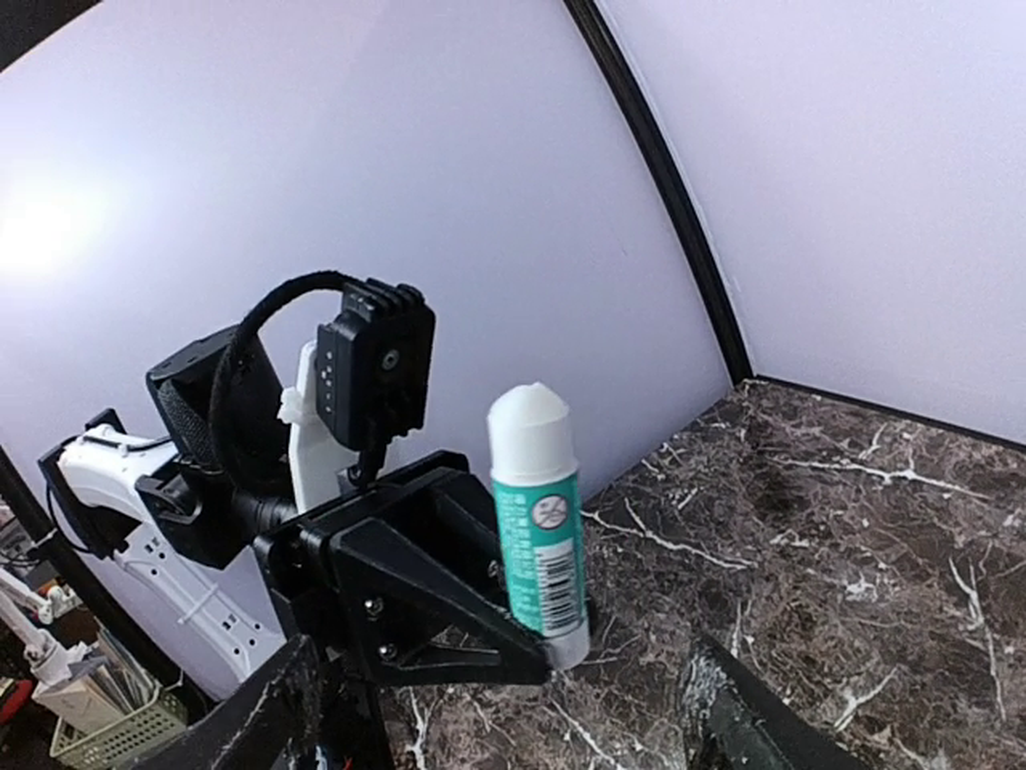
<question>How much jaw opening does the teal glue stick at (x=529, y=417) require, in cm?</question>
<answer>2.1</answer>
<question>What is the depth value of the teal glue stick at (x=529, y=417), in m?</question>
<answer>0.133</answer>
